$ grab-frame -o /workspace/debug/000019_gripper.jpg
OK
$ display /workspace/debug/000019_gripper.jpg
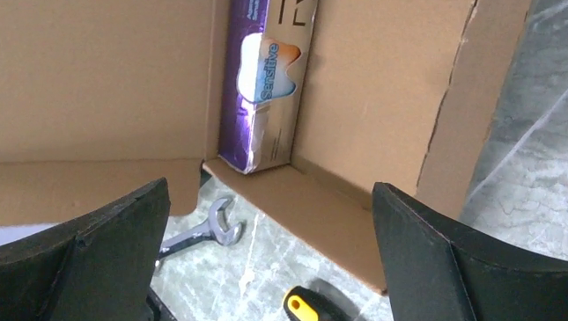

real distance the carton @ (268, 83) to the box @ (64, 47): 13 centimeters
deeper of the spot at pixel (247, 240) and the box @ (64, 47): The spot at pixel (247, 240)
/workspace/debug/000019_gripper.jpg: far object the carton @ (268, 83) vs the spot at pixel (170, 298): The spot at pixel (170, 298)
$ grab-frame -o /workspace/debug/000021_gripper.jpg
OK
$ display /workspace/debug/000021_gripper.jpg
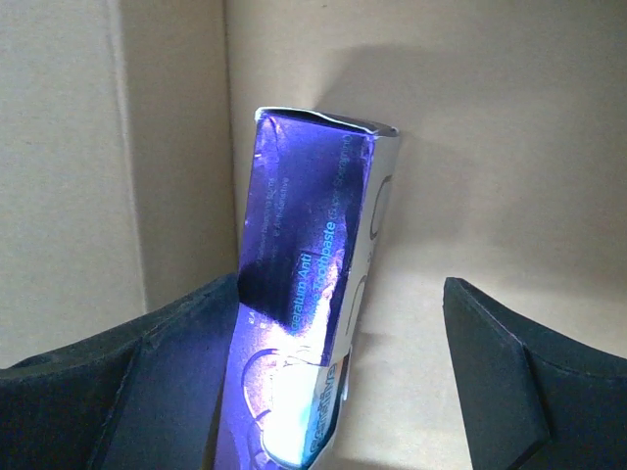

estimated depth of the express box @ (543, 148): 15 centimeters
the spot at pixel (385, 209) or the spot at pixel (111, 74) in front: The spot at pixel (111, 74)
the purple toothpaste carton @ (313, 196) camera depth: 13 centimeters
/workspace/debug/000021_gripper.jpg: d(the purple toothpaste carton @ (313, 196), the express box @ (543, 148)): 9 centimeters
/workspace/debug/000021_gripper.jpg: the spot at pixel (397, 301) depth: 19 centimeters
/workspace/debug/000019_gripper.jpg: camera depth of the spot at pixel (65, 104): 25 centimeters
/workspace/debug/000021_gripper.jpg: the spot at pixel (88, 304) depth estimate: 16 centimeters
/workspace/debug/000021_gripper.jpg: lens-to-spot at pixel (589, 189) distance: 15 centimeters
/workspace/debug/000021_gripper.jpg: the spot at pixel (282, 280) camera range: 14 centimeters
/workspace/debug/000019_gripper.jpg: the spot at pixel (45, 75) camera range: 24 centimeters
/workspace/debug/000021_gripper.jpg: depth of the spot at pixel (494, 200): 16 centimeters
